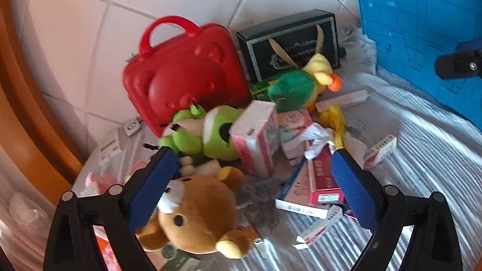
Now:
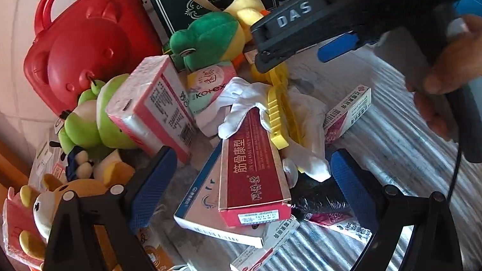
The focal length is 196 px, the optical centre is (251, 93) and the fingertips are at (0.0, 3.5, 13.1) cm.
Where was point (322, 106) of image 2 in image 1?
[364, 146]
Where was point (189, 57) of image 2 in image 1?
[279, 102]
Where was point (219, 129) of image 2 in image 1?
[305, 153]
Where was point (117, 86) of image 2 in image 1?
[235, 116]
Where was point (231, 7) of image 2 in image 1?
[309, 68]
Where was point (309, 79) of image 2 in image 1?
[357, 127]
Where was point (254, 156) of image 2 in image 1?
[327, 168]
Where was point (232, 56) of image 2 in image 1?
[308, 105]
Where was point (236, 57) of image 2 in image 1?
[310, 105]
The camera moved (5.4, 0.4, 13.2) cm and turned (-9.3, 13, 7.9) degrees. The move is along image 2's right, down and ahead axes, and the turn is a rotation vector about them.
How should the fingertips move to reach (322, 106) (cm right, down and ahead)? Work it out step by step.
Same point in image 1: (364, 146)
Lens distortion: too large to triangulate
Depth by eye ≈ 22.0 cm
Right of the camera ≈ 8.4 cm
Down from the camera ≈ 1.5 cm
Offset = (right, down, depth) - fingertips = (8.4, 1.5, 22.0) - (0.0, 3.5, 13.1) = (8.4, -2.0, 8.9) cm
Is that point where the fingertips would close? no
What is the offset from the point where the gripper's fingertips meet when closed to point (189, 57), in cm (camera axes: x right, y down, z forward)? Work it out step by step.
Same point in image 1: (279, 102)
Lens distortion: too large to triangulate
Depth by eye ≈ 27.4 cm
Right of the camera ≈ -9.2 cm
Down from the camera ≈ -5.3 cm
Offset = (right, down, depth) - fingertips = (-9.2, -5.3, 27.4) - (0.0, 3.5, 13.1) = (-9.2, -8.8, 14.3) cm
Is that point where the fingertips would close? no
